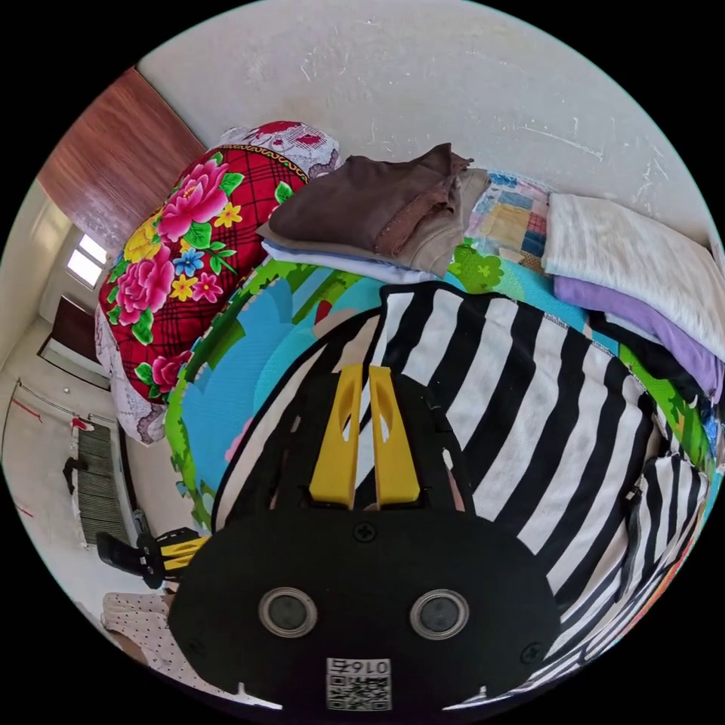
The distance from the camera to the spot at pixel (522, 390) is 203 mm.
When the spot at pixel (179, 443) and the spot at pixel (500, 316) are compared by camera distance, the farther is the spot at pixel (179, 443).
The depth of the spot at pixel (241, 247) is 430 mm.
The nearer to the camera, of the spot at pixel (504, 490) and the spot at pixel (259, 444), is the spot at pixel (504, 490).
In camera coordinates, the spot at pixel (328, 359) has a depth of 308 mm.
Between the spot at pixel (179, 443) and the spot at pixel (500, 316), the distance is 697 mm.
